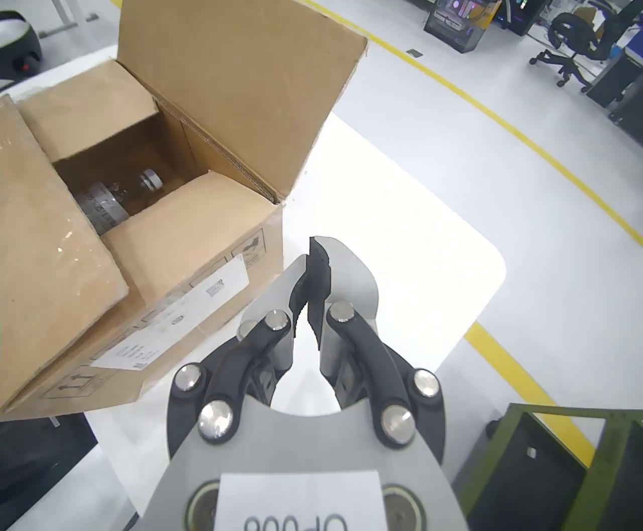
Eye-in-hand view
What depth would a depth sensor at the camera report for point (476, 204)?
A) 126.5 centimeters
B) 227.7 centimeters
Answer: A) 126.5 centimeters
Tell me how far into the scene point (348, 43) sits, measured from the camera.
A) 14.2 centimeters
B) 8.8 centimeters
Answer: A) 14.2 centimeters
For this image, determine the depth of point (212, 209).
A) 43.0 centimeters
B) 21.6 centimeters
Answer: B) 21.6 centimeters
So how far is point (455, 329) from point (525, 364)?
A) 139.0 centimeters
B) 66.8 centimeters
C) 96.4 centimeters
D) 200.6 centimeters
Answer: C) 96.4 centimeters
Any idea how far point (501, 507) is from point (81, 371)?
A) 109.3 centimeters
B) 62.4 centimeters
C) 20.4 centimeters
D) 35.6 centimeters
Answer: A) 109.3 centimeters
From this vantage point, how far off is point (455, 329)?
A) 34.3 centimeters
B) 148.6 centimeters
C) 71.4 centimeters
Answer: A) 34.3 centimeters
